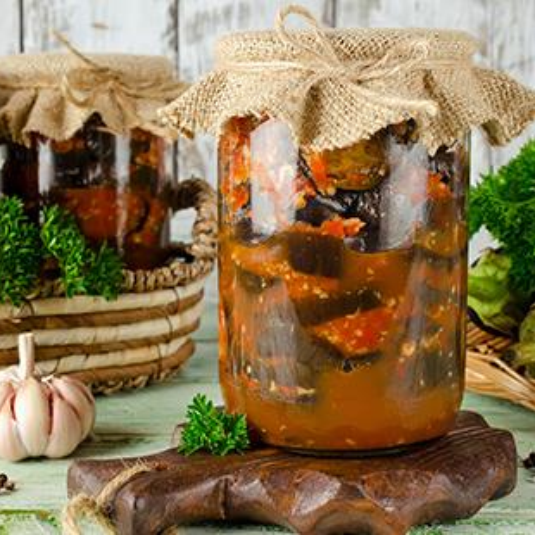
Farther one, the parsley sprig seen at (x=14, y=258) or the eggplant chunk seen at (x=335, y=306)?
parsley sprig
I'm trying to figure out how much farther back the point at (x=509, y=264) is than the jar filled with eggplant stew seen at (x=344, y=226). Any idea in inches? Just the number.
7.5
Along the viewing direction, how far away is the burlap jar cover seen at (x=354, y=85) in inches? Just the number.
32.2
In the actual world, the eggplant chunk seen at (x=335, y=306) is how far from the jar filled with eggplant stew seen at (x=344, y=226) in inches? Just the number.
1.3
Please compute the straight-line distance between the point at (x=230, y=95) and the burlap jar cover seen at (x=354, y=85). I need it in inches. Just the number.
2.3
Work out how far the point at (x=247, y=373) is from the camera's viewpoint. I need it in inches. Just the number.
34.4
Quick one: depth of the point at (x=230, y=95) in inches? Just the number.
33.3
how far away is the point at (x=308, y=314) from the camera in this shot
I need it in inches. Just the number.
33.2
